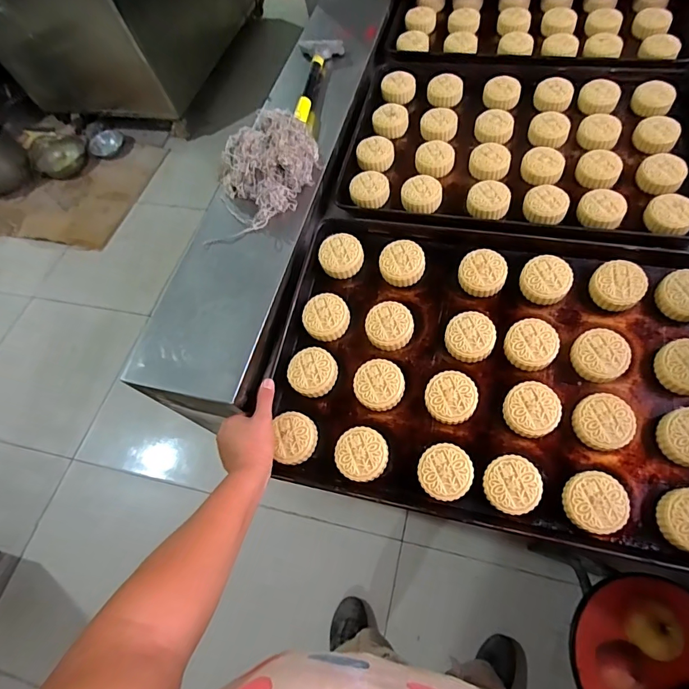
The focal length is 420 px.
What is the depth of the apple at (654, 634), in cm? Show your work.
Edge pixels: (624, 631), (683, 631)
True span ≈ 10.0 cm
Span in pixels = 683 − 624 = 59 px
Depth = focal length × true span ÷ span in pixels = 420 × 10.0 ÷ 59 = 71.2 cm
